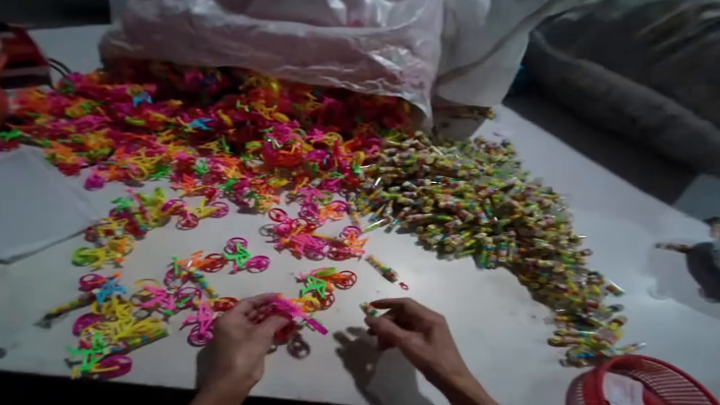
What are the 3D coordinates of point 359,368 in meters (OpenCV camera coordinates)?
(0.000, 0.258, 0.319)

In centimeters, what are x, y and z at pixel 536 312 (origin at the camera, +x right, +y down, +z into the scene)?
(24.9, 21.0, 43.0)

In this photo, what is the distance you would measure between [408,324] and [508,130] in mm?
698

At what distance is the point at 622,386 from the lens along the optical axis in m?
0.354

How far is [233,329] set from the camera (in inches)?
10.32

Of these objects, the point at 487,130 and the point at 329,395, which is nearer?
the point at 329,395

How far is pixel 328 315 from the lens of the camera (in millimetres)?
365

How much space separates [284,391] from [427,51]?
66.0 centimetres

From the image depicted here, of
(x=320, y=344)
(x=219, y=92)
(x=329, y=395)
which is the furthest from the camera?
(x=219, y=92)

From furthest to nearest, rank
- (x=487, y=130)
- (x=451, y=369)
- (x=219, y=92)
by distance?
(x=487, y=130)
(x=219, y=92)
(x=451, y=369)

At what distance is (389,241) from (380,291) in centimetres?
10.9

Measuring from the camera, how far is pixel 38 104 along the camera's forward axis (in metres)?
0.590

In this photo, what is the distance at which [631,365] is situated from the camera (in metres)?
0.369

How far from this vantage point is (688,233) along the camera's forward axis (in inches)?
23.98

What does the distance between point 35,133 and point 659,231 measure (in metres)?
1.141

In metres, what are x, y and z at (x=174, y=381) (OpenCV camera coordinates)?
(-0.201, 0.255, 0.274)

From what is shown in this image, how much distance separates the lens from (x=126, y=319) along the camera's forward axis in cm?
31.5

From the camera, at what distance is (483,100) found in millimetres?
712

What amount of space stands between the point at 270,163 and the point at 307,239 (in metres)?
0.209

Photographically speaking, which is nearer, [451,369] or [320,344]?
[451,369]

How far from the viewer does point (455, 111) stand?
2.751 ft

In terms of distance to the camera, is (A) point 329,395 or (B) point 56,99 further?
(B) point 56,99

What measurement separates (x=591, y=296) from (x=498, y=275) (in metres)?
0.126
